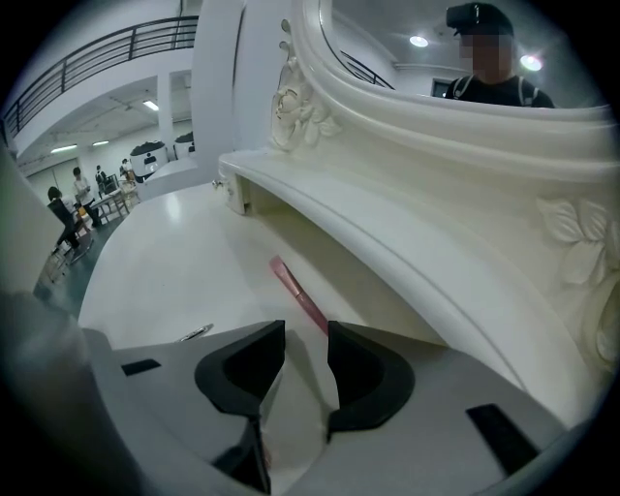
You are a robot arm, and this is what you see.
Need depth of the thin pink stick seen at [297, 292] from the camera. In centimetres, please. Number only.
14.0
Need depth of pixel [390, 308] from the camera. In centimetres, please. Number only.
13.1
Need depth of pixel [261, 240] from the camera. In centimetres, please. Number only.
19.7
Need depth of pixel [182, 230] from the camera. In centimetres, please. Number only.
20.3
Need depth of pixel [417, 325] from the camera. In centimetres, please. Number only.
11.6
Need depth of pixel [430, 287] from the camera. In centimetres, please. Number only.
4.2
